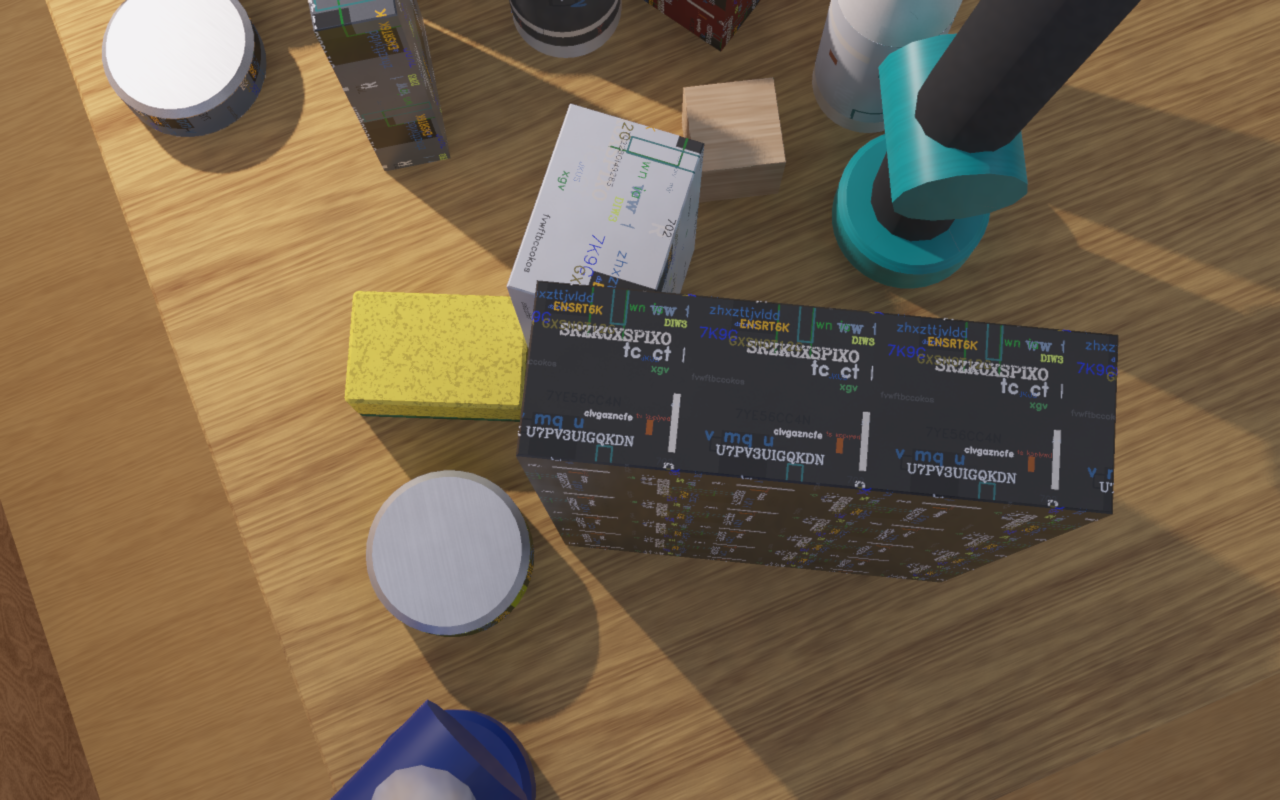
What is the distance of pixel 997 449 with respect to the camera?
483 mm

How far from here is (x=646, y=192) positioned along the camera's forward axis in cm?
64.3

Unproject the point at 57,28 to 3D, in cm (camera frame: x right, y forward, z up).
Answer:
(-34.0, 83.4, 21.7)

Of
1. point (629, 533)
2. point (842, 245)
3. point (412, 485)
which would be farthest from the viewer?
point (842, 245)

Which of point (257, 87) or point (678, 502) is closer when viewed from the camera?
point (678, 502)

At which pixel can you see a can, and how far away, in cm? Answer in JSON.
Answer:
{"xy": [450, 554], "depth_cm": 73.4}

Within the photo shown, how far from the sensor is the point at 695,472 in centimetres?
48.3

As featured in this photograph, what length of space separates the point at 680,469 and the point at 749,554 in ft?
0.811

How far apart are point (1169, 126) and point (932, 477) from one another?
432mm

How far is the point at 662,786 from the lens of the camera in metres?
0.744

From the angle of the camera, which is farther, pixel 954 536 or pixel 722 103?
pixel 722 103

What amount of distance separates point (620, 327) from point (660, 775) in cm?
33.5

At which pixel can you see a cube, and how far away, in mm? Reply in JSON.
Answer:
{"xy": [736, 137], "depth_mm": 765}

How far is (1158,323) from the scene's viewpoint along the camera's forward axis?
2.600 ft

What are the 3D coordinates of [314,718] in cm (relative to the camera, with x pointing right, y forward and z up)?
(-17.1, 75.2, -16.8)

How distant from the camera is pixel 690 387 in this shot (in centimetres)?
48.9

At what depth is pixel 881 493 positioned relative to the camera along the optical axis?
19.10 inches

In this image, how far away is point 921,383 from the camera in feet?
1.602

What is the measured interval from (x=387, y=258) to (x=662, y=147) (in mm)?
221
